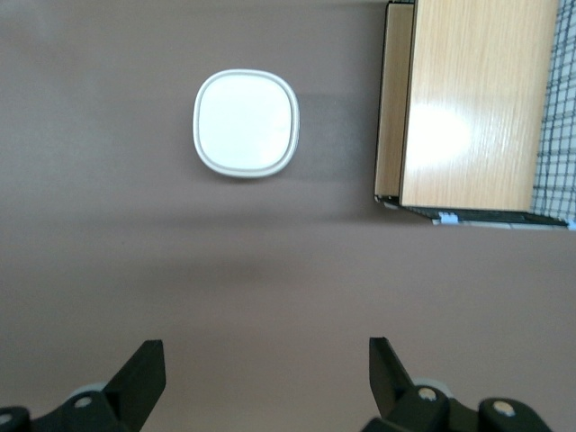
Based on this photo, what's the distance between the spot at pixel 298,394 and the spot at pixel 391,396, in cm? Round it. 58
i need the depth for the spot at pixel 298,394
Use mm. 618
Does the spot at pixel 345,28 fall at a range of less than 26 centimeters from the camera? No
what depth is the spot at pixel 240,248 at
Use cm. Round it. 59
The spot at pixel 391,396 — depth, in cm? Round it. 11
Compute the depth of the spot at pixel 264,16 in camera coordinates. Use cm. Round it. 54
